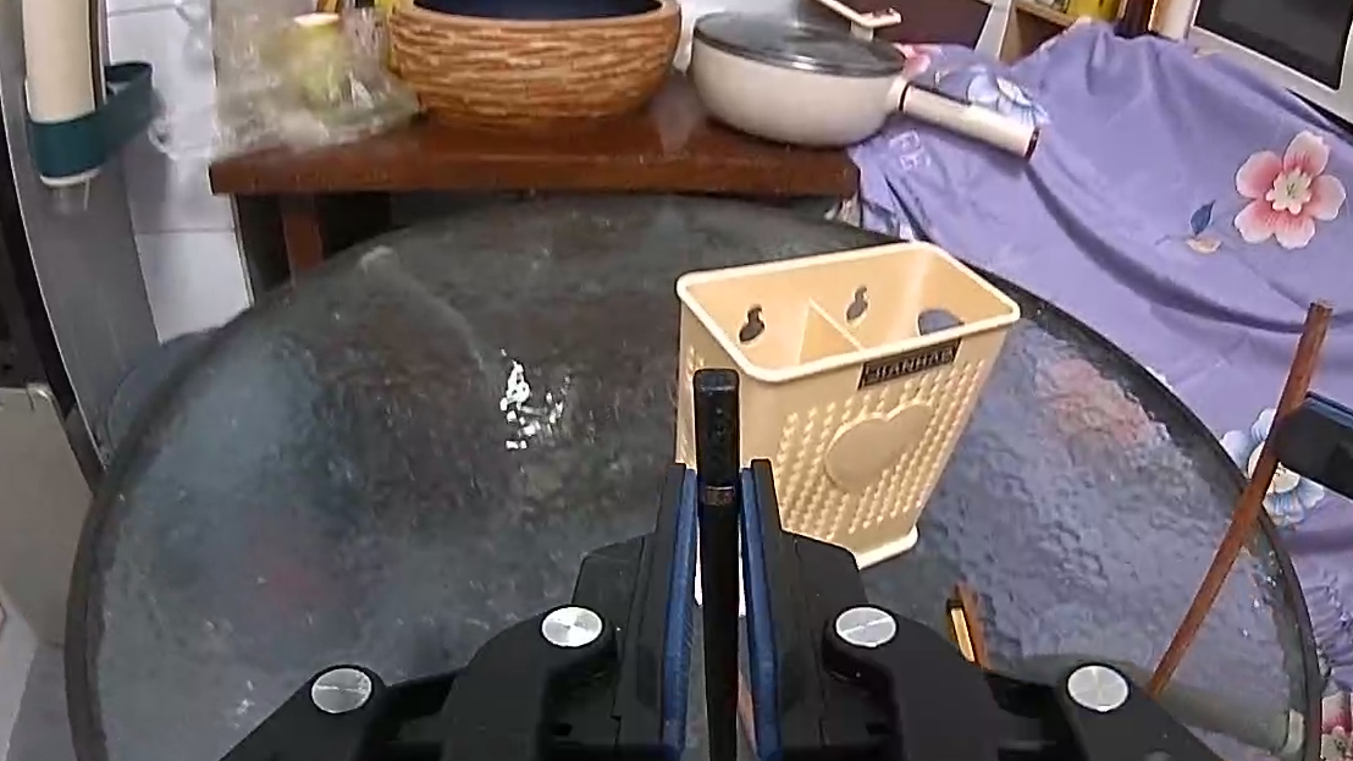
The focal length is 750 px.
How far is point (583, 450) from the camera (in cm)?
43.9
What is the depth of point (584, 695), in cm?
7.3
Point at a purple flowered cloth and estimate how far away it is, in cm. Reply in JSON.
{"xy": [1188, 203], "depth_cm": 86.8}
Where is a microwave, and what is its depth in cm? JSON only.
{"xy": [1318, 10], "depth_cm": 75.8}
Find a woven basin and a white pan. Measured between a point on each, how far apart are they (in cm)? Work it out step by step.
Woven basin: pixel (496, 49), depth ≈ 78.1 cm
White pan: pixel (788, 82), depth ≈ 86.5 cm
Difference across the image ≈ 33.1 cm
Depth difference = 86.5 − 78.1 = 8.4 cm
Total distance = √(difference across the image² + depth difference²) = √(33.1² + 8.4²) = 34.1 cm
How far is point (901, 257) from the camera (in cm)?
36.6
